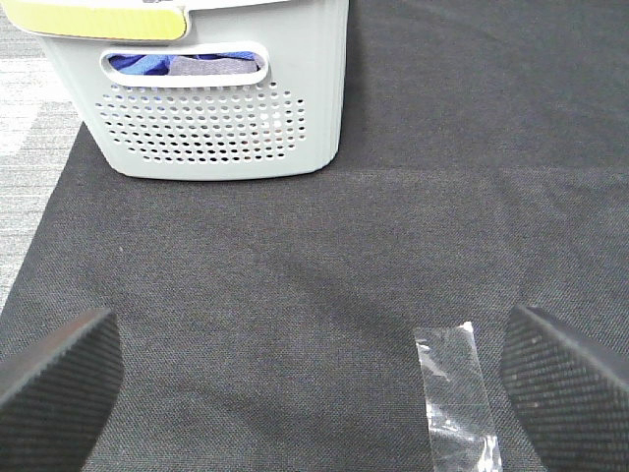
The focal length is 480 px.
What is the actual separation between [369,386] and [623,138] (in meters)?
0.369

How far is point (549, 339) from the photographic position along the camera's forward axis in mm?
102

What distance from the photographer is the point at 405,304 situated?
38.8 cm

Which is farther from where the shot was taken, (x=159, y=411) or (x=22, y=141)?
(x=22, y=141)

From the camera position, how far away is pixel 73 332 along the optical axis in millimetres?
100

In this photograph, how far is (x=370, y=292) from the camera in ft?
1.297

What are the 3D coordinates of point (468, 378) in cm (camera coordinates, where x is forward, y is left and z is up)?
(35.2, -11.2, -11.8)

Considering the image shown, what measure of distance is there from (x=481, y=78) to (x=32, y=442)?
563 millimetres

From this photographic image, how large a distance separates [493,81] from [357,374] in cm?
37.3

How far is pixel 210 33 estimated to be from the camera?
0.333 meters

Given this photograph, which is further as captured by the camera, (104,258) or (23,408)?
(104,258)

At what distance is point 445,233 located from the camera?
429 millimetres

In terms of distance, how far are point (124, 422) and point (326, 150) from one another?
275mm

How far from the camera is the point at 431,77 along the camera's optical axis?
0.558 metres

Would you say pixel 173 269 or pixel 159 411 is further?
pixel 173 269

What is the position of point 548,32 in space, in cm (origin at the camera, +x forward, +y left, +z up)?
(60.3, -29.1, 22.4)

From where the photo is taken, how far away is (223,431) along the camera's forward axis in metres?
0.333

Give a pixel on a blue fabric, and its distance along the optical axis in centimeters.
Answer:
(133, 62), 36.9 centimeters

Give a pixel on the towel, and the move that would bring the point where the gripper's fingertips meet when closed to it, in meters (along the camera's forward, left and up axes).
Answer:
(212, 66), offset (0.259, 0.078, 0.147)
